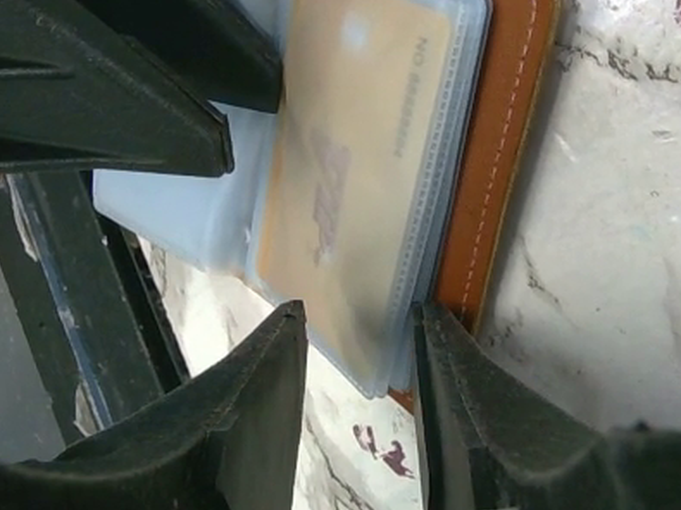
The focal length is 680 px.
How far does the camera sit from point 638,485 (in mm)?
31

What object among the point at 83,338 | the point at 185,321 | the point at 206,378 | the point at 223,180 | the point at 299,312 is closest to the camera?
the point at 206,378

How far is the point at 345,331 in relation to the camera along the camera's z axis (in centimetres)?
16.7

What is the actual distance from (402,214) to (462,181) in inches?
0.61

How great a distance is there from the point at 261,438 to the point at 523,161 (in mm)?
73

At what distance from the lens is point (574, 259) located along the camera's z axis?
12.9cm

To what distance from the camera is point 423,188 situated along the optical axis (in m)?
0.137

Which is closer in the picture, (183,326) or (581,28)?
(581,28)

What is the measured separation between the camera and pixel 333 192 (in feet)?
0.526

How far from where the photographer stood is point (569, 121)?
122mm

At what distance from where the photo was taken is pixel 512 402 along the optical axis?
8.7cm

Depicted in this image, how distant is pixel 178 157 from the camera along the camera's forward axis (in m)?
0.149

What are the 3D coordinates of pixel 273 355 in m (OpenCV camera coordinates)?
(-0.011, 0.016, 0.112)

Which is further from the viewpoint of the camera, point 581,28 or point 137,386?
point 137,386

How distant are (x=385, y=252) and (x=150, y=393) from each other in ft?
0.571

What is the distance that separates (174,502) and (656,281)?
0.092 m

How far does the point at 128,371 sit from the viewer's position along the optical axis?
0.979 feet

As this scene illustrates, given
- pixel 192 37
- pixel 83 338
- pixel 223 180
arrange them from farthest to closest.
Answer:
pixel 83 338
pixel 223 180
pixel 192 37

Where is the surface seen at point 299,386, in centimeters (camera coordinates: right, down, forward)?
(-0.8, 2.6, 13.8)

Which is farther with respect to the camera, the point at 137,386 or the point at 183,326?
the point at 137,386

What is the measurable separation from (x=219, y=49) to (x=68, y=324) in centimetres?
20.9

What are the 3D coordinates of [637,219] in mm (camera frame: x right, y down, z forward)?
(53, -6, 118)

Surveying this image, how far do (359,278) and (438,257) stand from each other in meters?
0.023
